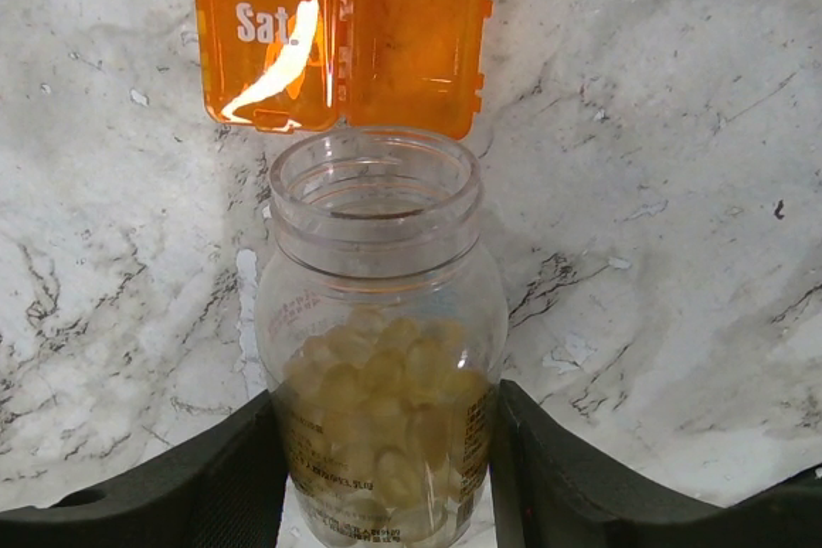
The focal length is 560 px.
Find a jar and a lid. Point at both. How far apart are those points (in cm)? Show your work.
Jar: pixel (383, 315), depth ≈ 10.2 cm
Lid: pixel (302, 53), depth ≈ 11.1 cm
Gap in the image plane ≈ 5.6 cm
Depth gap = 11.1 - 10.2 = 0.9 cm
Straight-line distance = sqrt(gap in the image plane^2 + depth gap^2) = sqrt(5.6^2 + 0.9^2) = 5.7 cm
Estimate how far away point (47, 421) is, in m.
0.187
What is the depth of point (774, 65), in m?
0.129
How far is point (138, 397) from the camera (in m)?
0.181
